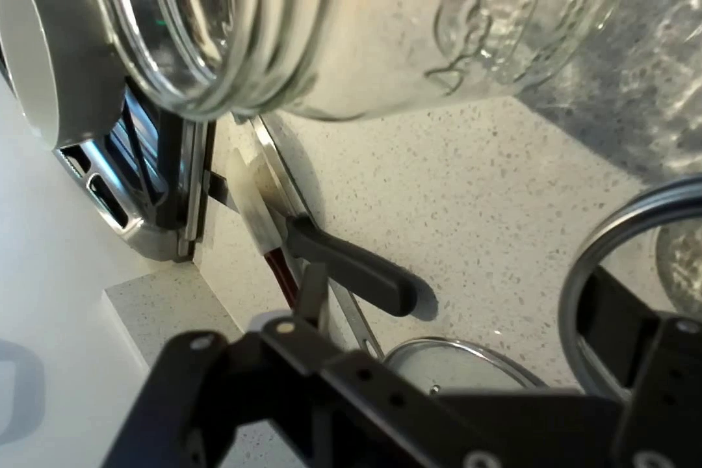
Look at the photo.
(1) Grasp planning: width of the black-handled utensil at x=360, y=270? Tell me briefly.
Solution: Roughly 3.0 cm.
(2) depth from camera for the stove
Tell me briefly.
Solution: 53.0 cm, roughly.
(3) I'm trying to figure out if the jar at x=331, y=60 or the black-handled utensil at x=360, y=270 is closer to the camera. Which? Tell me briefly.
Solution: The jar is closer.
